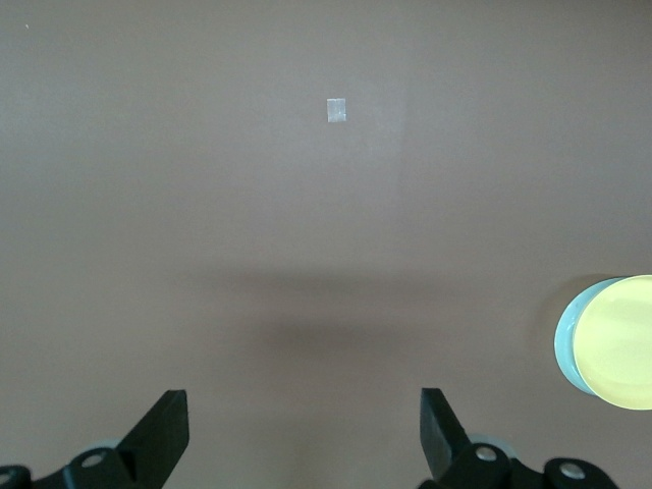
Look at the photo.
(1) How far off is the spot at (72,92) from whoever took this picture? Answer in metres.
Solution: about 0.530 m
(2) Give the depth of the spot at (532,26) relative to the camera. Answer in metres.
Solution: about 0.499 m
(3) How far away does the yellow plate at (616,341) sit from the point where this was shot? Answer in metres.
Solution: about 0.540 m
(4) Estimate how far from the lens the spot at (53,247) is. Answer in metres.
Solution: about 0.564 m
